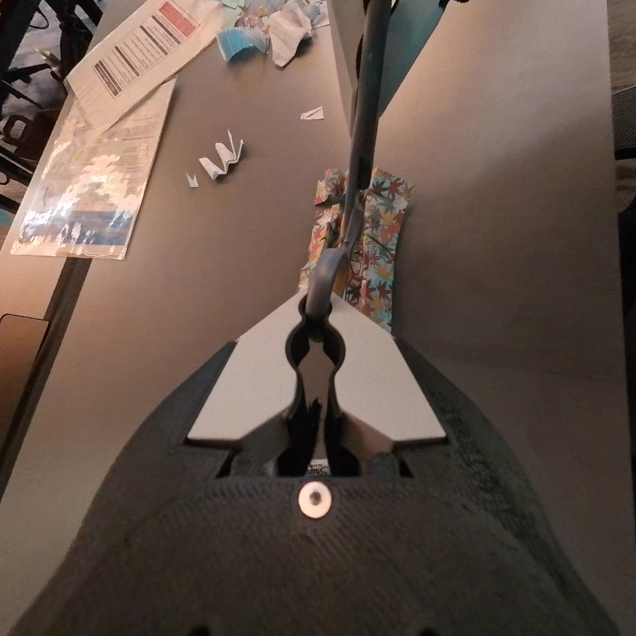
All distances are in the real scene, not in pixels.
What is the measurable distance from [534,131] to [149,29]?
61.7 cm

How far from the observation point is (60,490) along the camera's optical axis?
0.944 ft

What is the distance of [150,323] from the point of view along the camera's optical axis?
31.2cm

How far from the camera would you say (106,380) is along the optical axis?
308 millimetres

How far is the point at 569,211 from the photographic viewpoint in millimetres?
233

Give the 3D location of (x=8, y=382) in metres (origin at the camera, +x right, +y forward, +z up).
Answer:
(-0.397, 0.343, -0.082)

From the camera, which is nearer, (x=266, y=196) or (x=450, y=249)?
(x=450, y=249)

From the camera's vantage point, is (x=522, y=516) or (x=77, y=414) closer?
(x=522, y=516)

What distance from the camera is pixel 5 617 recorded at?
10.57 inches

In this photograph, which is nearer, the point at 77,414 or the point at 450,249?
the point at 450,249

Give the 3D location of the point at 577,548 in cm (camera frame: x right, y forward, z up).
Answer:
(17.7, 18.2, -15.7)

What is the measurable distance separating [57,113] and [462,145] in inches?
91.58

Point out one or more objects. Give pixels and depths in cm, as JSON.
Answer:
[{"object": "brown table", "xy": [206, 309], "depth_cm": 29.9}, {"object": "folded white scrap", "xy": [224, 160], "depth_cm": 33.6}, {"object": "laminated sheet", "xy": [93, 185], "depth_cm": 39.4}]

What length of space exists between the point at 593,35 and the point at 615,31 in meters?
1.591

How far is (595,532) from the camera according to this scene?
0.596 ft

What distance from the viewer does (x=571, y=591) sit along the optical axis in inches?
1.69

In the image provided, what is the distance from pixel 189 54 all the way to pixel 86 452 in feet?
1.873

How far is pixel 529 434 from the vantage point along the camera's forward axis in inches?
7.99
